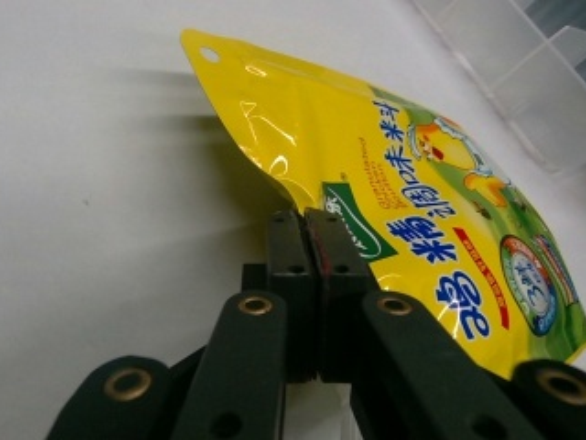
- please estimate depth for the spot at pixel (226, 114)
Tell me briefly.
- It's 0.147 m away.
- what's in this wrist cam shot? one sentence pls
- A black two-jaw gripper is at the edge of a glossy yellow packet with Chinese text and cartoon artwork, with a clear plastic container in the top right corner on a pale surface.
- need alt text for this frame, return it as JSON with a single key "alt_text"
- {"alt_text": "Black gripper jaws closed at the edge of a shiny yellow pouch with blue Chinese lettering, on a pale surface"}
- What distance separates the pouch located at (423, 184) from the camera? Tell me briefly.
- The pouch located at (423, 184) sits about 0.190 m away.
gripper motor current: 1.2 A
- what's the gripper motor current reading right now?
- The gripper motor current reads 1.2 A.
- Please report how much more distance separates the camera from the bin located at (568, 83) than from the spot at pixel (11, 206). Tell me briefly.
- Just about 0.245 m.
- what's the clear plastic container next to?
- The clear plastic container is next to the yellow packet.
